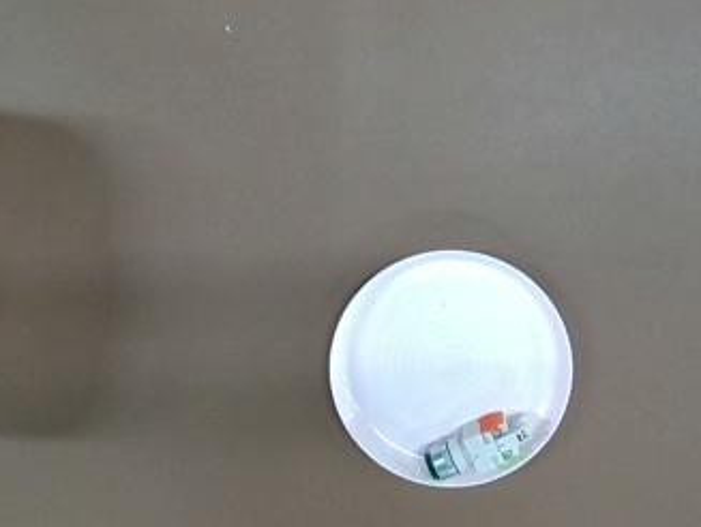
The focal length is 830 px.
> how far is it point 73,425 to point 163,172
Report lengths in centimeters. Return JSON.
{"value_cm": 21.7}
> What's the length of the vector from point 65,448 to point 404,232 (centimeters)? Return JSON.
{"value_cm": 32.4}
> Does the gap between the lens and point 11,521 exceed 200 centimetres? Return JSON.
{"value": false}
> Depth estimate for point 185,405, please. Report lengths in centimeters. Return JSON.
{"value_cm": 67.2}
